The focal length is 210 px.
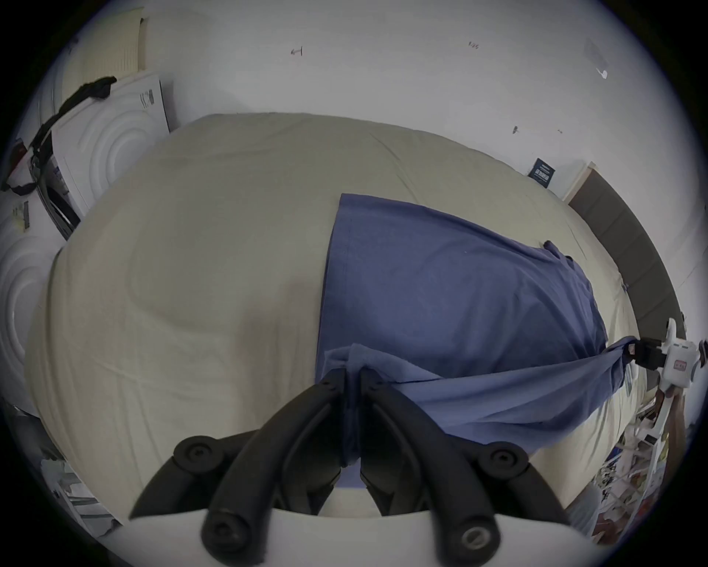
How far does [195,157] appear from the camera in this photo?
324mm

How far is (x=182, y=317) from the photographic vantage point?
0.160 meters

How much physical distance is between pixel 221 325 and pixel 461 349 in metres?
0.235

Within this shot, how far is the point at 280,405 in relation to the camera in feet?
0.465

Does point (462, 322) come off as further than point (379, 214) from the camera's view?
No

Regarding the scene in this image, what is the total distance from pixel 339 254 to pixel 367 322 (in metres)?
0.081

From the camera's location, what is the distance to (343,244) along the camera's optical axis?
0.763ft

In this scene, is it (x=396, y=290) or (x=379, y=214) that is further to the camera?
(x=379, y=214)

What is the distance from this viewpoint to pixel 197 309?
0.553ft

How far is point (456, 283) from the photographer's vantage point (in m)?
0.236

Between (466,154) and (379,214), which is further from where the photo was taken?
(466,154)

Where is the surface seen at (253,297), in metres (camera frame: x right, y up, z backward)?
(-0.097, -0.013, -0.186)

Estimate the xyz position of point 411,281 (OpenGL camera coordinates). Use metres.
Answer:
(0.063, 0.003, -0.227)

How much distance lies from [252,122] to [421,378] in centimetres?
75.4

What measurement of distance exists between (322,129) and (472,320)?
569 millimetres

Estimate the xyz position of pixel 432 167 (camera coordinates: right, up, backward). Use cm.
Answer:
(18.2, 27.3, -41.7)

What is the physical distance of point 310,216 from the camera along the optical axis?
0.256 meters

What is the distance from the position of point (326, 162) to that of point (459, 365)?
0.381 metres

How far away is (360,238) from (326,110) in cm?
76.9

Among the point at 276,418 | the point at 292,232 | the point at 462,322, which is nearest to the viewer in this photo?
the point at 276,418

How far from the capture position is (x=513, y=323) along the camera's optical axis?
214 mm

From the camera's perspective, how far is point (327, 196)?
28.3cm

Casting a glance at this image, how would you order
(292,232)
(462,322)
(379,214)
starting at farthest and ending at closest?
1. (379,214)
2. (292,232)
3. (462,322)
